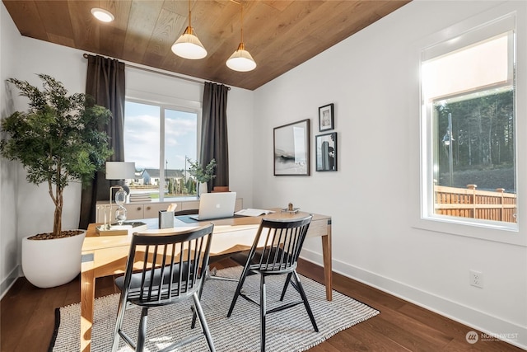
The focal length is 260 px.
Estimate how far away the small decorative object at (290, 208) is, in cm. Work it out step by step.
Edges: (281, 209), (299, 209)
Actual size: about 17.7 cm
Size in pixels = 299 - 281 = 18 px
Depth = focal length * actual size / size in pixels = 260 * 17.7 / 18 = 255.7 cm
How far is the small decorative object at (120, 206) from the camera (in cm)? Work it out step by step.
Edges: (120, 187), (120, 224)
Actual size: about 25.5 cm
Size in pixels = 224 - 187 = 37 px
Depth = focal length * actual size / size in pixels = 260 * 25.5 / 37 = 179.2 cm
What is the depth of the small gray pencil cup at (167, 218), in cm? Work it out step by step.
Edges: (166, 210), (166, 228)
Actual size: about 12.6 cm
Size in pixels = 228 - 210 = 18 px
Depth = focal length * actual size / size in pixels = 260 * 12.6 / 18 = 182.0 cm
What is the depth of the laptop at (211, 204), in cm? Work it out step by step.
Edges: (191, 216), (234, 214)
Actual size: about 35.7 cm
Size in pixels = sqrt((234 - 191)^2 + (216 - 214)^2) = 43 px
Depth = focal length * actual size / size in pixels = 260 * 35.7 / 43 = 215.9 cm
